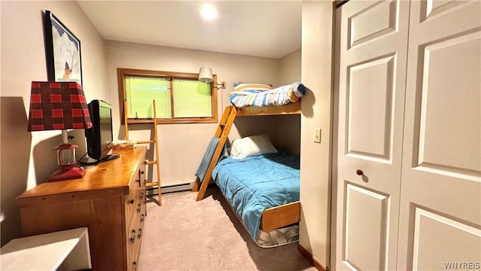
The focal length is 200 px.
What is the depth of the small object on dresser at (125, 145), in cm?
225.4
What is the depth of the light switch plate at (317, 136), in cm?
147.0
